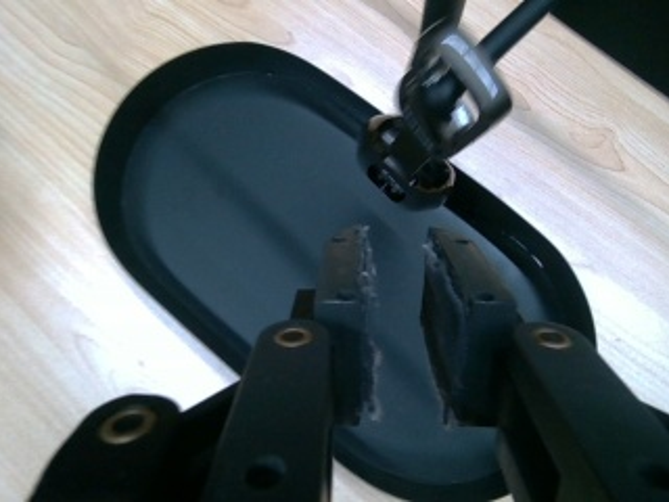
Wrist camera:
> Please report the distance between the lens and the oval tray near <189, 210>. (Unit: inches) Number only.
10.9
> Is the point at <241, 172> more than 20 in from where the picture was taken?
nope
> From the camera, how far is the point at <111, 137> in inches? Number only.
10.6
